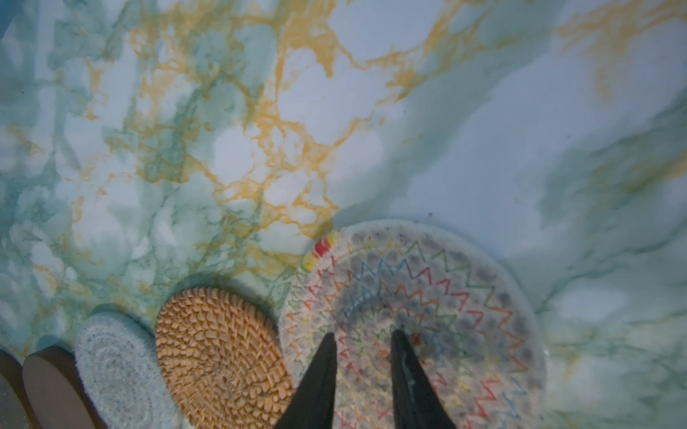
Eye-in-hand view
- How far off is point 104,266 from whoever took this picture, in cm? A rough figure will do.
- 16 cm
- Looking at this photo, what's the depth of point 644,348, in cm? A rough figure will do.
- 8 cm
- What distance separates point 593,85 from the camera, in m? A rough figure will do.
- 0.07 m
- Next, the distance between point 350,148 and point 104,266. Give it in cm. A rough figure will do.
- 19 cm
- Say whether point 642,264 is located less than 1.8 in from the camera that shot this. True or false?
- false
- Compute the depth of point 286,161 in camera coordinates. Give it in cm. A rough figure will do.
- 10 cm
